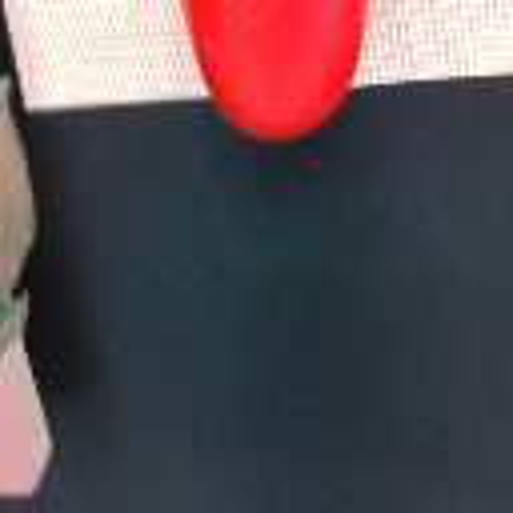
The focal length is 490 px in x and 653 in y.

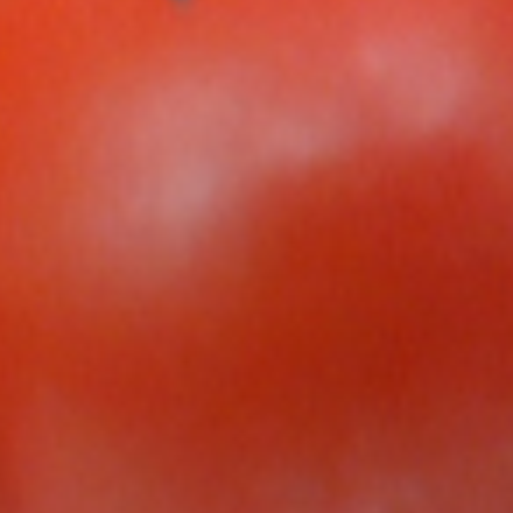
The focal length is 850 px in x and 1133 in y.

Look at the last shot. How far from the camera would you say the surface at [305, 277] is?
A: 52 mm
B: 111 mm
A
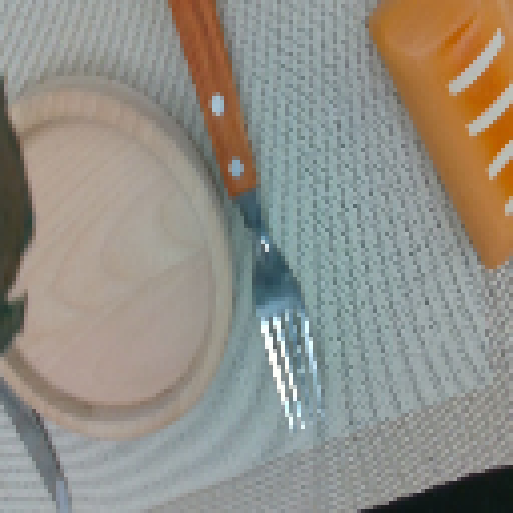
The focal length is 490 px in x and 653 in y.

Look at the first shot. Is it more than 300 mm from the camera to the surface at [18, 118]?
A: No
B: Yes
A
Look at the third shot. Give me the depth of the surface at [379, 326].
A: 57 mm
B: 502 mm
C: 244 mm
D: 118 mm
C
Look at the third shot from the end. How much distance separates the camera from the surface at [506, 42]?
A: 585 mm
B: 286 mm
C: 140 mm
C
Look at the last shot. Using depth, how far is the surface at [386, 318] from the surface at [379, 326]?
5 mm.
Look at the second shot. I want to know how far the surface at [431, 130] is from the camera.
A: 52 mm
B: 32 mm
A
